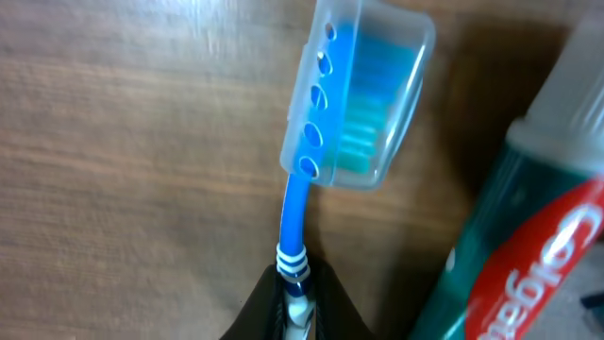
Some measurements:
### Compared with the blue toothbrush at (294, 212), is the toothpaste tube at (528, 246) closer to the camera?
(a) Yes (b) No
(a)

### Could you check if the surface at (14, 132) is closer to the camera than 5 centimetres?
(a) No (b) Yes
(a)

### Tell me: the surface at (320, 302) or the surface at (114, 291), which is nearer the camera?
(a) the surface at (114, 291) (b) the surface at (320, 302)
(b)

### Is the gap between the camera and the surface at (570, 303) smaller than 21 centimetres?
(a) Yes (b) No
(a)

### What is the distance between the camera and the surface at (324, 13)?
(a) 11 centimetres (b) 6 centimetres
(b)

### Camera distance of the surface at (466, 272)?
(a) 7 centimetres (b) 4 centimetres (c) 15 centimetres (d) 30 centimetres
(a)

